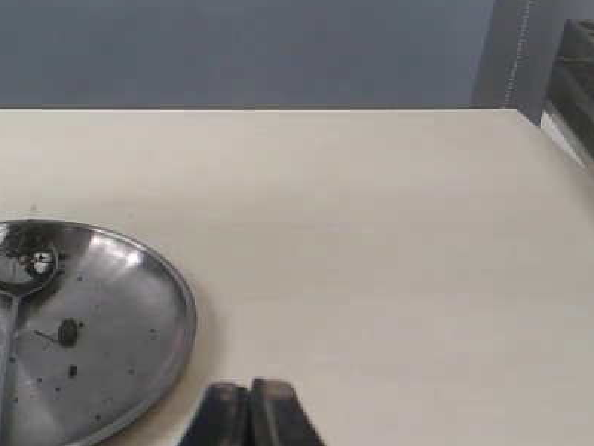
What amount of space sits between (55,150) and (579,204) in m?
0.415

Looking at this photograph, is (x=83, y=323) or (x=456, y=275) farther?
(x=456, y=275)

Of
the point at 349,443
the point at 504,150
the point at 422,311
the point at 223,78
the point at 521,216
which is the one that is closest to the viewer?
the point at 349,443

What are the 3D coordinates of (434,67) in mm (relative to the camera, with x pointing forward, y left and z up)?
(945, -173, 196)

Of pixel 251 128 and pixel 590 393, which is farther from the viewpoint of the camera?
pixel 251 128

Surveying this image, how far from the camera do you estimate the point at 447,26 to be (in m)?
0.921

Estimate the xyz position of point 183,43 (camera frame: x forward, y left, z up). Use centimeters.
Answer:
(86.2, 13.4, 21.1)

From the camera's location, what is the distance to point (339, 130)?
66.3 cm

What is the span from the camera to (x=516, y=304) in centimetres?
46.3

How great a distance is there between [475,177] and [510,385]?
24.0 cm

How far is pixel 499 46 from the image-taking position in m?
0.948

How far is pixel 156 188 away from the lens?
551mm

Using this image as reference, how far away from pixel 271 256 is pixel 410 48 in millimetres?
525

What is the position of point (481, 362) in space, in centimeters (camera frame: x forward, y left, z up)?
(41.5, -10.3, -7.8)

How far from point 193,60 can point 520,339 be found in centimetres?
57.2

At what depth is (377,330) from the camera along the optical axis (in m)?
0.430

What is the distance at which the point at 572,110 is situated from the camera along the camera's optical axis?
643 mm

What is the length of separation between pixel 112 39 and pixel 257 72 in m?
0.177

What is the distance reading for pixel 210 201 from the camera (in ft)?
1.773

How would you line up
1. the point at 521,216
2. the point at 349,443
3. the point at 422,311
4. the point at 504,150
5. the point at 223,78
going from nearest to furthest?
the point at 349,443 < the point at 422,311 < the point at 521,216 < the point at 504,150 < the point at 223,78

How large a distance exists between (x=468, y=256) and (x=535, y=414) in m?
0.142

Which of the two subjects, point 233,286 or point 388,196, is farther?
point 388,196

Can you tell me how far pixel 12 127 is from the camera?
2.029ft
